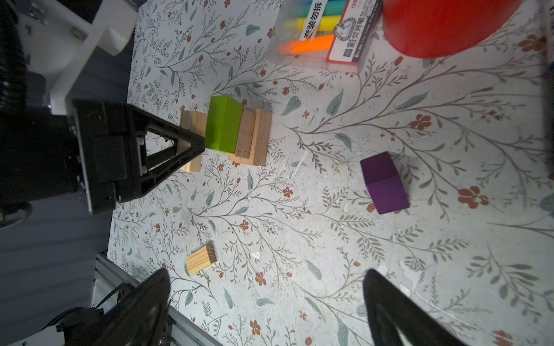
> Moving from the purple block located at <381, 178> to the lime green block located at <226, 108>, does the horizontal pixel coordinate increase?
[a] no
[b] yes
a
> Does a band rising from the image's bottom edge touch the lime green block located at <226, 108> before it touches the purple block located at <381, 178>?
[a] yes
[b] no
b
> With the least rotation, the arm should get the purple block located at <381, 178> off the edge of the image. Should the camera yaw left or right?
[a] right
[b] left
b
